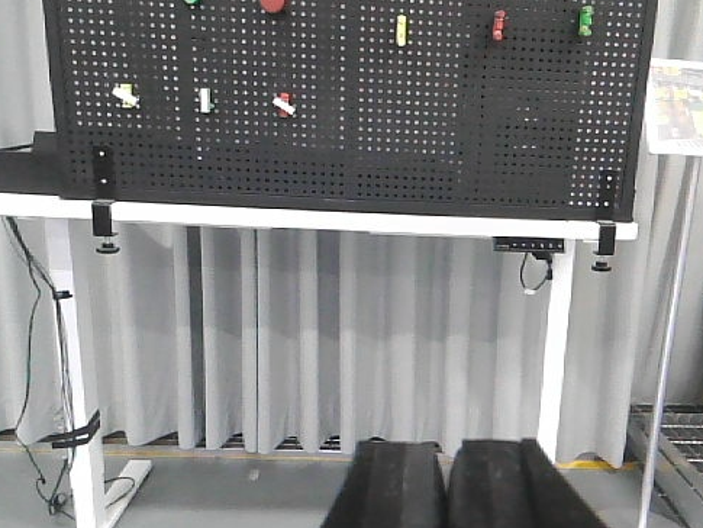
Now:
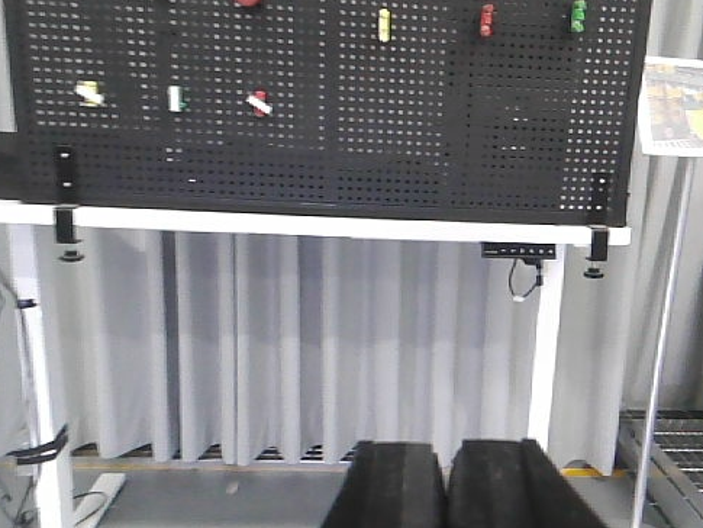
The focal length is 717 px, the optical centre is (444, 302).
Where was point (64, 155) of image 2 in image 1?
[101, 154]
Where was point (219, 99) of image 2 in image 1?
[246, 100]
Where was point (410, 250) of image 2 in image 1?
[426, 246]
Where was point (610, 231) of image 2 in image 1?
[618, 226]
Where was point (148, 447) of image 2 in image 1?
[174, 435]
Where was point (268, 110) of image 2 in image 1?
[292, 111]
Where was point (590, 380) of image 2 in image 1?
[600, 374]
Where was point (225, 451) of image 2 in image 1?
[247, 440]
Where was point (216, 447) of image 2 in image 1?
[239, 436]
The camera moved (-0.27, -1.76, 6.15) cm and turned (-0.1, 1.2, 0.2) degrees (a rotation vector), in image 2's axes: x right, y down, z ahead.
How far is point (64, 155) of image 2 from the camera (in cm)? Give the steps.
Match in image 1: (101, 154)
Lens distortion: small
With the camera's turn undone = (101, 154) rotated by (0.1, -1.2, -0.2) degrees = (82, 152)
Parallax in x = 82 − 64 = 18 px
Pixels from centre = 82 − 444 = -362 px
Depth = (focal length × move right − pixels from centre × move ahead) / parallax = (717 × (-0.27) − (-362) × 6.15) / 18 = (-193.59 − (-2226.3)) / 18 = 2032.71 / 18 = 112.9 cm
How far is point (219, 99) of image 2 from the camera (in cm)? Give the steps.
Match in image 1: (246, 100)
Lens distortion: small
With the camera's turn undone = (246, 100) rotated by (0.1, -1.2, -0.2) degrees = (229, 98)
Parallax in x = 229 − 219 = 10 px
Pixels from centre = 229 − 444 = -215 px
Depth = (focal length × move right − pixels from centre × move ahead) / parallax = (717 × (-0.27) − (-215) × 6.15) / 10 = (-193.59 − (-1322.25)) / 10 = 1128.66 / 10 = 112.9 cm
